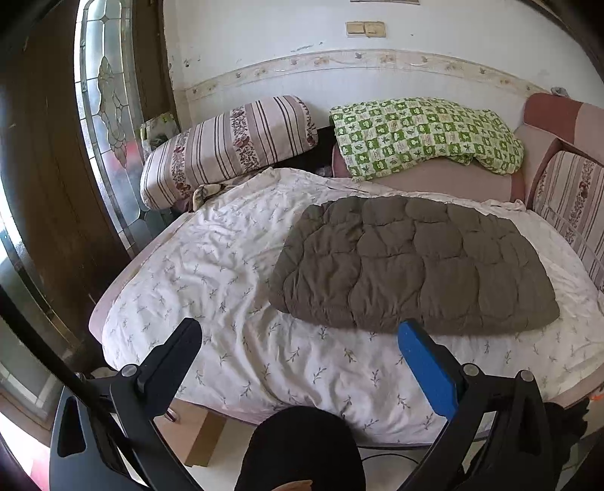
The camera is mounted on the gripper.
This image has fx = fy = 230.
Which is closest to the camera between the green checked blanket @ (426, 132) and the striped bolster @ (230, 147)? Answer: The green checked blanket.
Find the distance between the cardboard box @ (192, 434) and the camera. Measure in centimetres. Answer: Approximately 56.2 centimetres.
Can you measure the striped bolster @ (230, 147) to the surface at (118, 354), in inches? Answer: Approximately 28.9 inches.
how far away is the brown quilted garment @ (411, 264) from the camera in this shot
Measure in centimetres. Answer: Approximately 31.1 centimetres.
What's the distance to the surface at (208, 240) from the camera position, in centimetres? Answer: Approximately 60.4 centimetres.
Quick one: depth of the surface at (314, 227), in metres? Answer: Approximately 0.435 metres.
